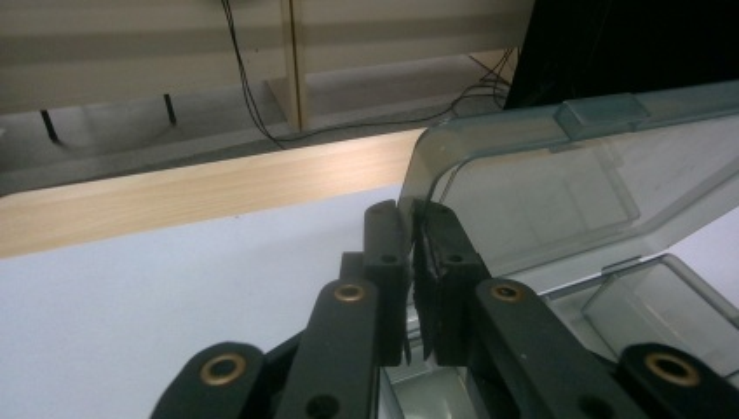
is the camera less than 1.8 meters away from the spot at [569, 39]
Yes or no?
yes
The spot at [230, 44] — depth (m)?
1.20
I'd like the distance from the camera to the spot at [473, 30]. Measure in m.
1.50
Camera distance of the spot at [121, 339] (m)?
0.22
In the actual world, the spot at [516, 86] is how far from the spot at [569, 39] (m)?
0.21
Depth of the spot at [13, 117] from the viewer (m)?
1.56
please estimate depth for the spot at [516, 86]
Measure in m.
1.32
